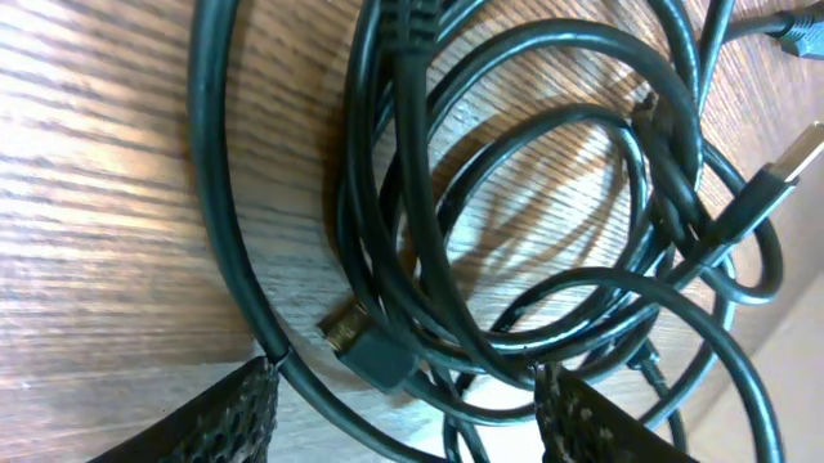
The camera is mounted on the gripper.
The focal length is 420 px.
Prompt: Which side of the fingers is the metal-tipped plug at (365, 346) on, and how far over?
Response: Left by 1.1 cm.

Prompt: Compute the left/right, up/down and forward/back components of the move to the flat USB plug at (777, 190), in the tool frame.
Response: Right by 9.1 cm, up by 3.6 cm, forward by 2.6 cm.

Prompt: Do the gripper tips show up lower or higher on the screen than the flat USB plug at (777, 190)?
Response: Lower.

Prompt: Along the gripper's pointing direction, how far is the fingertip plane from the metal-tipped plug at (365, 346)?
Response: 1.2 cm.

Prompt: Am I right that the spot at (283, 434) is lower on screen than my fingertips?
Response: Yes.

